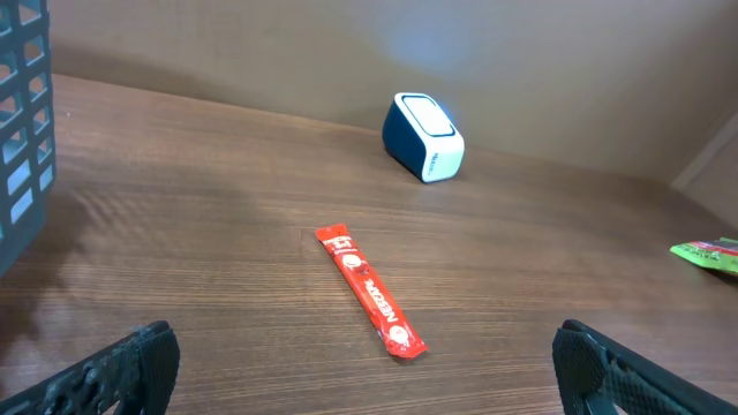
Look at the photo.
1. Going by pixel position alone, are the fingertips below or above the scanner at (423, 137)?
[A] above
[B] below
[B]
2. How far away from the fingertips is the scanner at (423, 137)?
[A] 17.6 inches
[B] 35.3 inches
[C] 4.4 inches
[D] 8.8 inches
[A]
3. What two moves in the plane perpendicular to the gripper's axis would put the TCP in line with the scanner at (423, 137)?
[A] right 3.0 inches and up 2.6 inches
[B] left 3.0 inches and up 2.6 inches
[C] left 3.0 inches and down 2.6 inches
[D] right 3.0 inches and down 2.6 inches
[D]
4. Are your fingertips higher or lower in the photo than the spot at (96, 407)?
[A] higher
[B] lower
[A]
